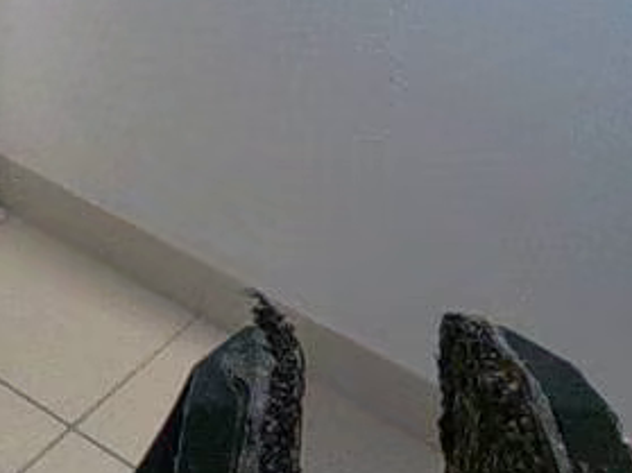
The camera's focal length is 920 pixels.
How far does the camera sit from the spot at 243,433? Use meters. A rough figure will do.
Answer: 0.08 m
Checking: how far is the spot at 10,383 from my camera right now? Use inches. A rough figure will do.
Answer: 41 in
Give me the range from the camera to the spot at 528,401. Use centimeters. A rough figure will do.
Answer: 9 cm
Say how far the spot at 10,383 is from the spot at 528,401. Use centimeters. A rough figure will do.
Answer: 104 cm
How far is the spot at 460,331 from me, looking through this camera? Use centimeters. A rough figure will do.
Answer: 11 cm
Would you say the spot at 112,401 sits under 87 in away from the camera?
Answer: yes
